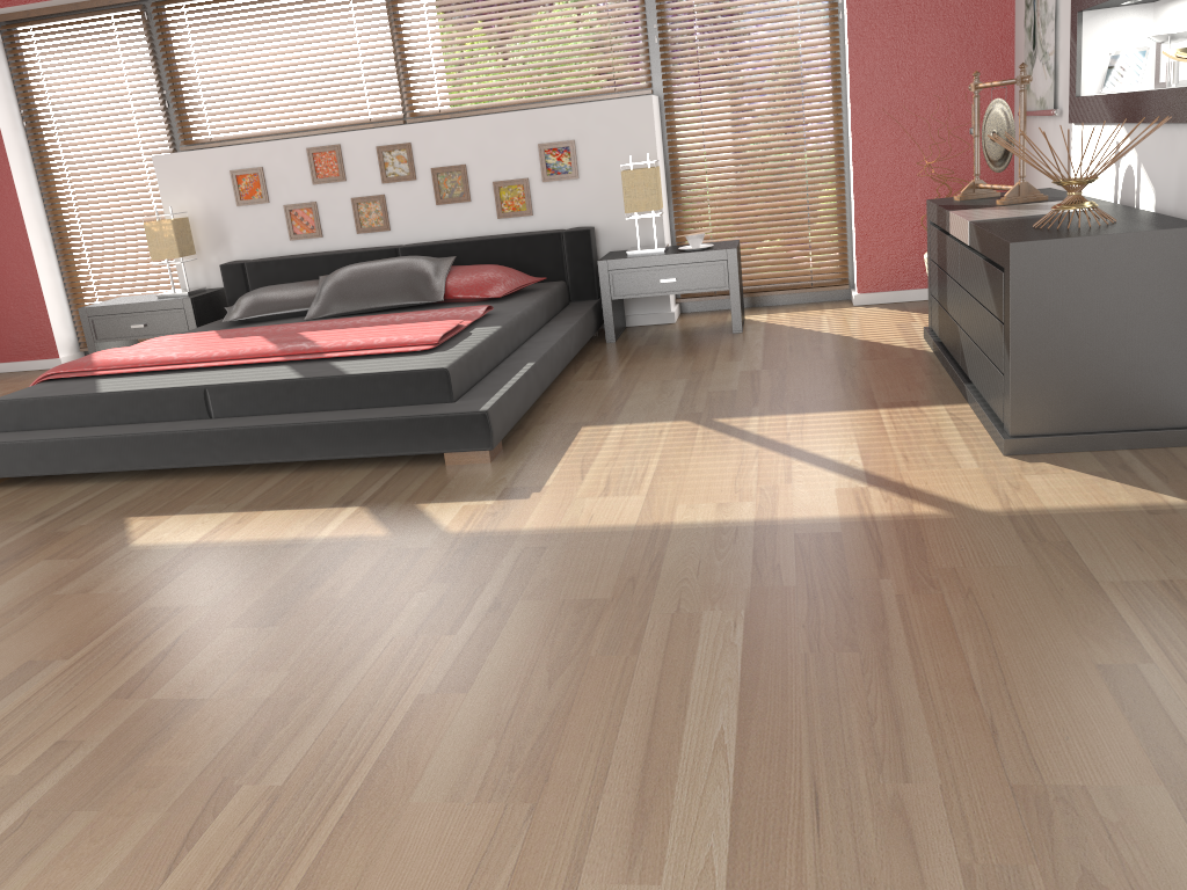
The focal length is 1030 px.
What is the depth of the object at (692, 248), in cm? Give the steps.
Edge pixels: (678, 248), (713, 245)
True size ≈ 18.0 cm
Apparent size = √((713 − 678)² + (248 − 245)²) = 35 px
Distance from the camera = focal length × true size / apparent size = 1030 × 18.0 / 35 = 529.7 cm
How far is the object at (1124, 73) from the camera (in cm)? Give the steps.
Edge pixels: (1099, 92), (1148, 46)
True size ≈ 25.0 cm
Apparent size = √((1148 − 1099)² + (92 − 46)²) = 67 px
Distance from the camera = focal length × true size / apparent size = 1030 × 25.0 / 67 = 384.3 cm
